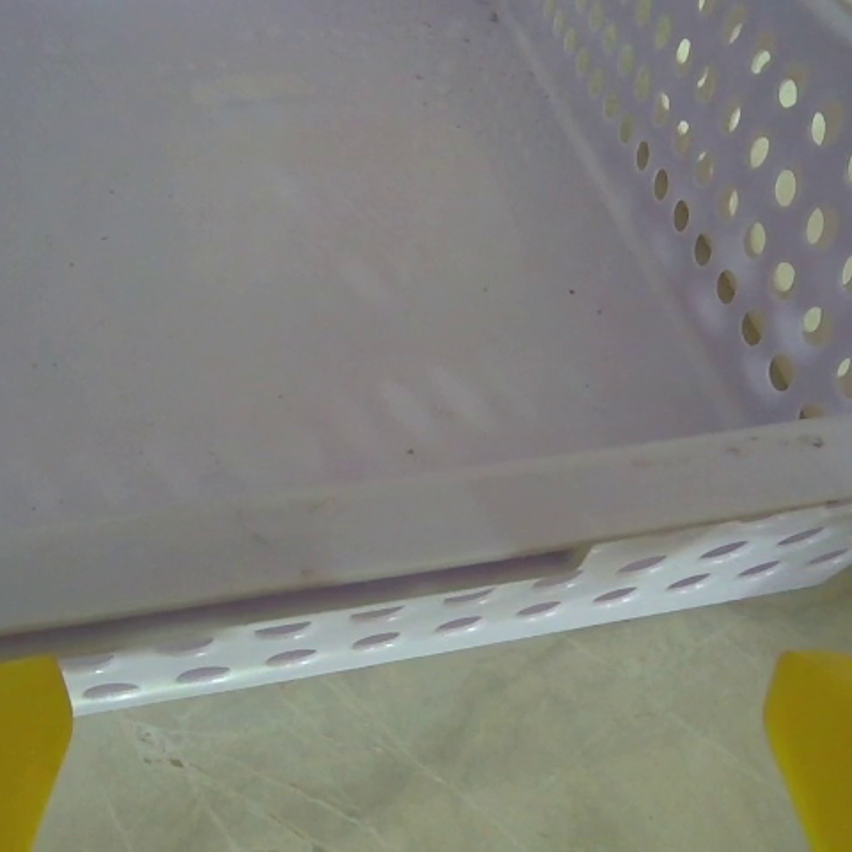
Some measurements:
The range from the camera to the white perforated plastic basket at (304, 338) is 190mm.
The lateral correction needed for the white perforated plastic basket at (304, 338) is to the left.
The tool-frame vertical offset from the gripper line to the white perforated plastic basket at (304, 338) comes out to 11mm up.
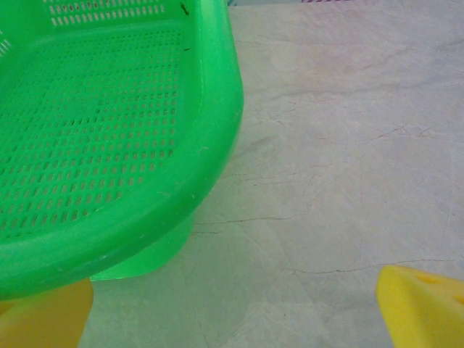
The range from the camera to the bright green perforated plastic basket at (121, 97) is 258mm.
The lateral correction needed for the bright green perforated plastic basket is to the left.
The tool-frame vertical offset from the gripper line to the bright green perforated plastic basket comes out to 22mm up.
